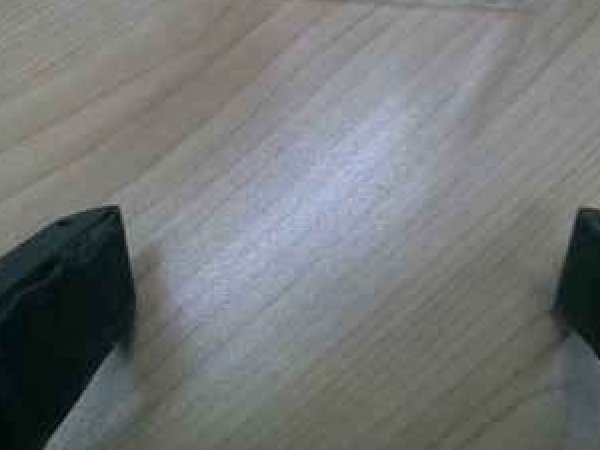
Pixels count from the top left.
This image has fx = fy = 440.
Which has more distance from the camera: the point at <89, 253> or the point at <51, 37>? the point at <51, 37>
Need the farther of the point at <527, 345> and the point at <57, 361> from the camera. the point at <527, 345>
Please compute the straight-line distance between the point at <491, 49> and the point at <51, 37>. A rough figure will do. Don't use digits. twelve centimetres
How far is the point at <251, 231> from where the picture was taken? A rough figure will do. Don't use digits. ten centimetres
